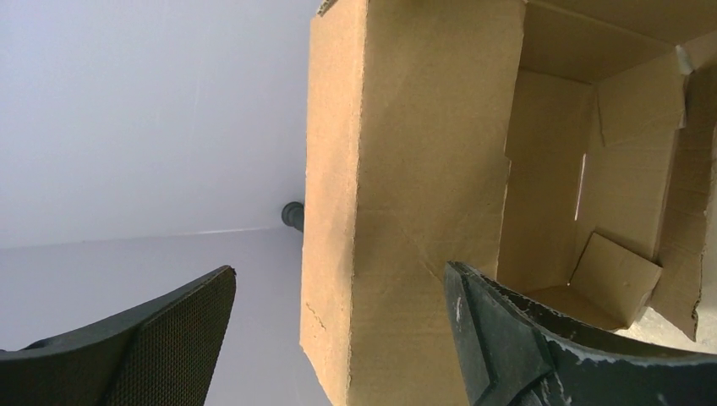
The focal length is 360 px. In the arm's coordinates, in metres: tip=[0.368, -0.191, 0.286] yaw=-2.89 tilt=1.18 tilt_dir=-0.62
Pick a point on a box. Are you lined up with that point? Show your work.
Box: at (496, 106)
Where the gripper would land if lowered vertically: (345, 265)
Error right in the picture ≈ 0.029 m
Error up in the picture ≈ 0.066 m
Picture right, in the arm's axes = (cos(yaw), sin(yaw)) = (cos(-2.89), sin(-2.89)) = (-0.969, -0.249)
Picture up, in the arm's axes = (-sin(yaw), cos(yaw)) = (0.249, -0.969)
Move = error right * picture right + error up * picture up = 0.029 * (-0.969, -0.249) + 0.066 * (0.249, -0.969) = (-0.012, -0.071) m
New position = tip + move = (0.368, -0.191) + (-0.012, -0.071) = (0.356, -0.262) m
Distance to move = sqrt((-0.012)^2 + (-0.071)^2) = 0.072 m
Lined up (within 0.02 m)? 0.072 >= 0.02, so no
